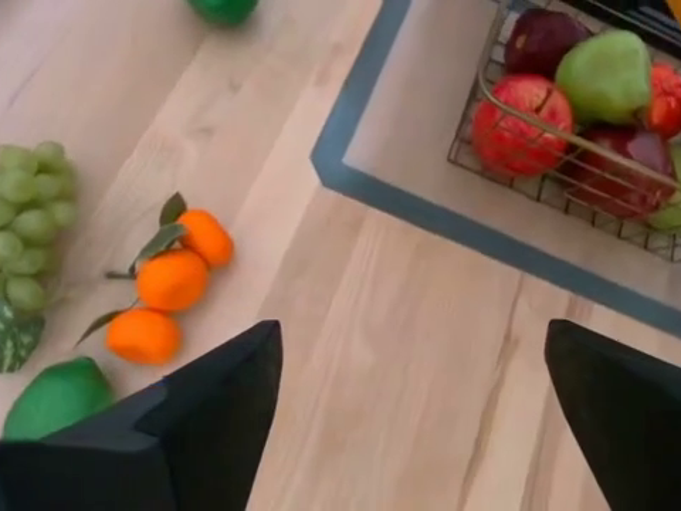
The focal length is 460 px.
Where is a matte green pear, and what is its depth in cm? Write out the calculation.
Pixel: (605, 66)
Edges: (602, 33), (602, 121)
Apparent size = 121 - 33 = 88 px
Real size ≈ 6.9 cm
Distance = focal length · real size / apparent size = 460 · 6.9 / 88 = 36.1 cm
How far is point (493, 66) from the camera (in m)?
0.448
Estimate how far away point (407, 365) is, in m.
0.352
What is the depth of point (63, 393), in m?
0.260
